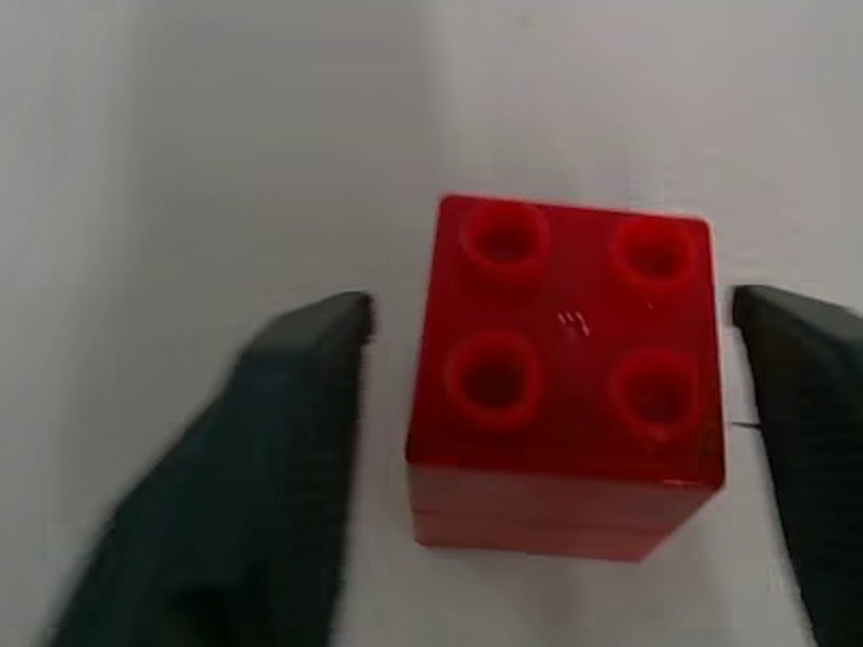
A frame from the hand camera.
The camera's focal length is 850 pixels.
the red cube near (566, 373) distance to camera (millimetres):
88
the red cube near (566, 373) breadth (millimetres):
31
